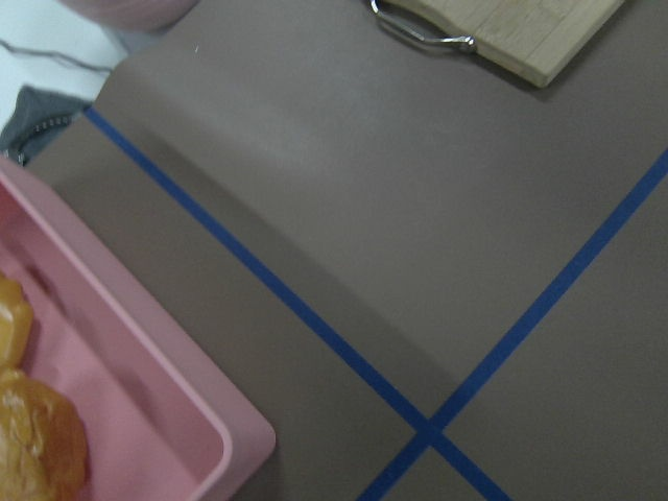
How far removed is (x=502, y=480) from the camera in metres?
0.279

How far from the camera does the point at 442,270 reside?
325 millimetres

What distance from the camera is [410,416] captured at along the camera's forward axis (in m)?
0.299

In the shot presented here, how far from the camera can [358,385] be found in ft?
1.023

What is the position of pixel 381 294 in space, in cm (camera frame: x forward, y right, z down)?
(32.8, 3.2, 2.8)

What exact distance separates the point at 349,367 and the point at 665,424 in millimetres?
184

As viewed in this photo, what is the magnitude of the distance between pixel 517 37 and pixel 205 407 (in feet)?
1.071

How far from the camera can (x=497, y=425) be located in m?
0.289

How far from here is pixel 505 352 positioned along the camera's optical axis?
30.0cm

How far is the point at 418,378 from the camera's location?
306 mm

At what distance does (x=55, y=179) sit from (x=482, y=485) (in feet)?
1.328

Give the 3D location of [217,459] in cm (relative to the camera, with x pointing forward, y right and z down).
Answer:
(31.2, -7.5, 13.3)

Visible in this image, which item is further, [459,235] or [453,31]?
[453,31]

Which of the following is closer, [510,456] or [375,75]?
[510,456]

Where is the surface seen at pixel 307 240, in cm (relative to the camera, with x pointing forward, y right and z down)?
(35.1, -2.0, -0.9)

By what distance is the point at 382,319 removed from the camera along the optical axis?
32.2cm

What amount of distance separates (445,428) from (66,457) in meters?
0.238

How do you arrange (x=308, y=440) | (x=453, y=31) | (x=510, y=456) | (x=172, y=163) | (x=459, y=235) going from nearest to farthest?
(x=510, y=456), (x=308, y=440), (x=459, y=235), (x=453, y=31), (x=172, y=163)

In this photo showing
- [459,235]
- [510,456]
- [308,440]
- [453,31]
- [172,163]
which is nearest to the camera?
[510,456]

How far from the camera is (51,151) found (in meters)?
0.428

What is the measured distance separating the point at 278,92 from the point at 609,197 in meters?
0.259

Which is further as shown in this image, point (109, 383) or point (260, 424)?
point (109, 383)

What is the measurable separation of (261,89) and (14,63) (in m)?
0.439
